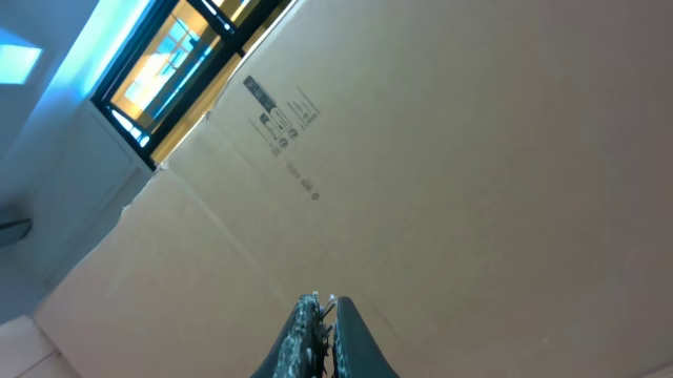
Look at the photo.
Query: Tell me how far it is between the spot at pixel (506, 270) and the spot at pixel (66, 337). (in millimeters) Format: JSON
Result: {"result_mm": 1030}
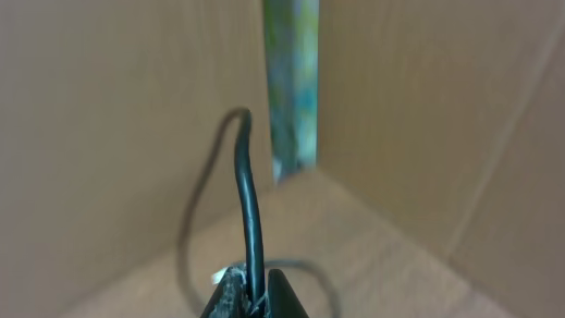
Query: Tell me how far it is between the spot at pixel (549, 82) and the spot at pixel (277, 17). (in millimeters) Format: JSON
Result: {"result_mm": 241}
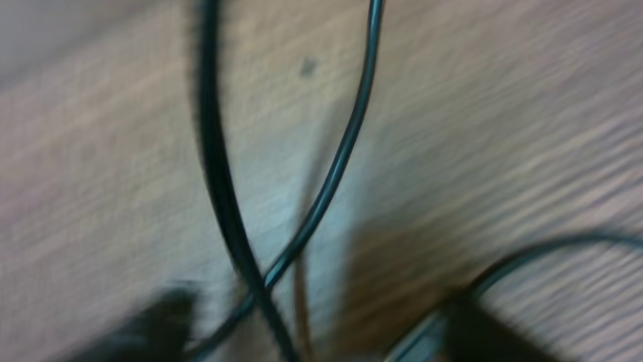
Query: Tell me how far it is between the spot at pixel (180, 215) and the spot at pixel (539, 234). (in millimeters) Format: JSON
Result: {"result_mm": 132}
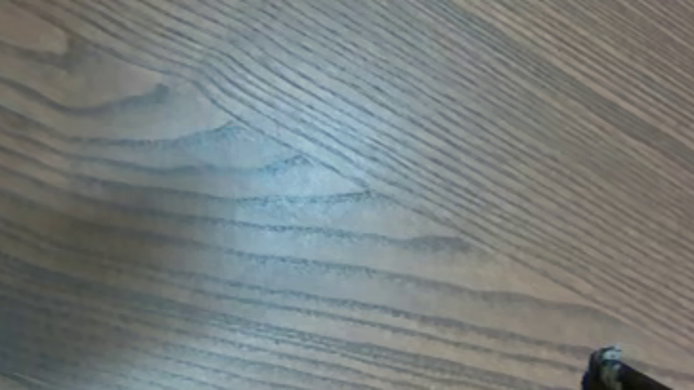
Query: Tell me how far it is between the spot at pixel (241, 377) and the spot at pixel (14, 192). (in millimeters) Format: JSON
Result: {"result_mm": 113}
